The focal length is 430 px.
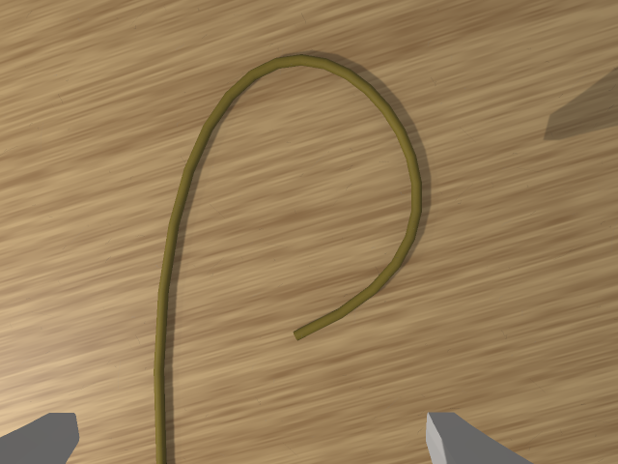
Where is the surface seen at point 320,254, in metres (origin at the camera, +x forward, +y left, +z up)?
(0.258, -0.007, -0.014)

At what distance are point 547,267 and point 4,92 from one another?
0.343 meters

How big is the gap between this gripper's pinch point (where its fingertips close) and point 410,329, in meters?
0.158

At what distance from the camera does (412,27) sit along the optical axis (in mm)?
246

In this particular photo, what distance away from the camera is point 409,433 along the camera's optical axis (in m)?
0.262

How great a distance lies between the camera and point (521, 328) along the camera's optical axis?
25.4cm

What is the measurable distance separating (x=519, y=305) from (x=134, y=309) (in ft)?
0.765

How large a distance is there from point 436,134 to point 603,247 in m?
0.117

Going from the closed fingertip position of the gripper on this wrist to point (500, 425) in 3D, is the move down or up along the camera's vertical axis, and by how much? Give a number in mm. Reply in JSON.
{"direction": "down", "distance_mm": 63}

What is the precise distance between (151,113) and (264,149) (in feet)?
0.235

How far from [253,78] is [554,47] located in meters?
0.173

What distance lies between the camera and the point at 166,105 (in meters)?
0.257

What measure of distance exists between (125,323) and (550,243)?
10.30 inches

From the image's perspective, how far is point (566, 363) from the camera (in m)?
0.254

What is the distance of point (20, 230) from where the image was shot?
26.7 centimetres

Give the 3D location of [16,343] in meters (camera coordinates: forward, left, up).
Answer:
(0.272, 0.185, -0.071)

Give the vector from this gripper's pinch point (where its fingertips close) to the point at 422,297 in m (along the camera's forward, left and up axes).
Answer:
(0.136, -0.084, 0.015)

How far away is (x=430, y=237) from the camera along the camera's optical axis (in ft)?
0.832

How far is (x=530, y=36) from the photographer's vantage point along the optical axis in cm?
24.3

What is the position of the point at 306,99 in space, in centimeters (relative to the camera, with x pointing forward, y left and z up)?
(25.2, 0.1, 7.8)

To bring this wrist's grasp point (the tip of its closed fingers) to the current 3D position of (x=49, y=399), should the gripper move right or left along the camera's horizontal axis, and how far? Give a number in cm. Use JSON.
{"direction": "left", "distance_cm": 14.9}

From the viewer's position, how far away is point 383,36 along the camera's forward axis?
0.248 metres

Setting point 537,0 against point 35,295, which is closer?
point 537,0
